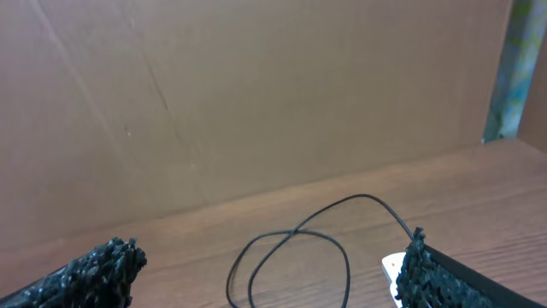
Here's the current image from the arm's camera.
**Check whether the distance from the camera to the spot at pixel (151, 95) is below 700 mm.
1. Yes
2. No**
1

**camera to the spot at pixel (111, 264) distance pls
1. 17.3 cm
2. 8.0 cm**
2

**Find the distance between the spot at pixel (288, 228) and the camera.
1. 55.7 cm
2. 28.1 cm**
1

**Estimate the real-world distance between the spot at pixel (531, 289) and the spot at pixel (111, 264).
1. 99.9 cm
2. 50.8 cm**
2

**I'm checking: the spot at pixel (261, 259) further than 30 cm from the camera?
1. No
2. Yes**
2

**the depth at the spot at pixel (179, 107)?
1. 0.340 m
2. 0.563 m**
2

